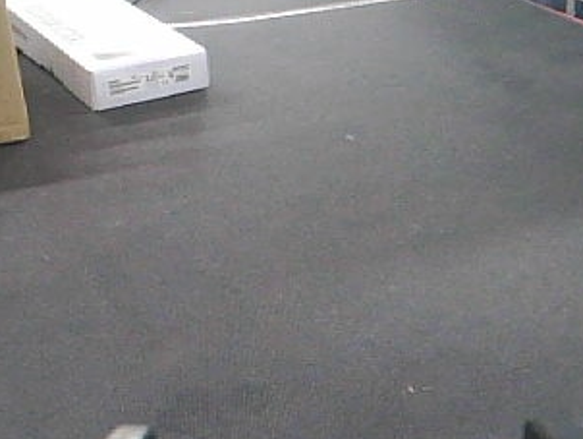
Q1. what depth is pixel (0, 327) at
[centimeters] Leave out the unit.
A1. 68

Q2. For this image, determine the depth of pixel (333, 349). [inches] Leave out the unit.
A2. 25

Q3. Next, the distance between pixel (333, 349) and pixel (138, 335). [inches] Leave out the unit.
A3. 5

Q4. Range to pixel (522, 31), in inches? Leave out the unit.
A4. 50

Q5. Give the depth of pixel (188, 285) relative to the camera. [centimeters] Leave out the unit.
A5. 72

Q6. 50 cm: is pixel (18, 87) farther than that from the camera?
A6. yes

